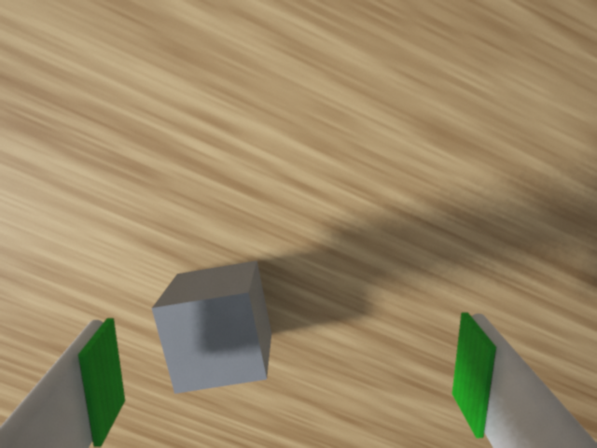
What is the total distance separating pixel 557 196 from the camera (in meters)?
0.140

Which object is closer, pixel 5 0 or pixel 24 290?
pixel 5 0

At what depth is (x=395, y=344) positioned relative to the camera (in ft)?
0.500

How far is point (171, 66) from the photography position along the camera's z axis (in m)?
0.130

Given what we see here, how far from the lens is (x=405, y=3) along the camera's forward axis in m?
0.126

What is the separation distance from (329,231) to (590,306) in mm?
93

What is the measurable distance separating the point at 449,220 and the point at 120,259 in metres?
0.107

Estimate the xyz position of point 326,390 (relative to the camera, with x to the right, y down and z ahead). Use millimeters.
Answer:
(10, 59, 157)

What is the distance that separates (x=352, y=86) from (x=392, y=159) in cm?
2.5

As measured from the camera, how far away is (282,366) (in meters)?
0.154

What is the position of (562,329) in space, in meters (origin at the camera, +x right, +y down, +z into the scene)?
(0.090, 0.036, 0.152)

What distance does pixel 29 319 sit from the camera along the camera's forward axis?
14.9cm

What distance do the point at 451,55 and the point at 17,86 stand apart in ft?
0.424

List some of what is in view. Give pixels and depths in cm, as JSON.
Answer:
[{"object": "cube", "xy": [215, 328], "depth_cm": 12.1}]

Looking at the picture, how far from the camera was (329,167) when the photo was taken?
0.452 ft

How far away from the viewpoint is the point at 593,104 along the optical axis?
0.134 m
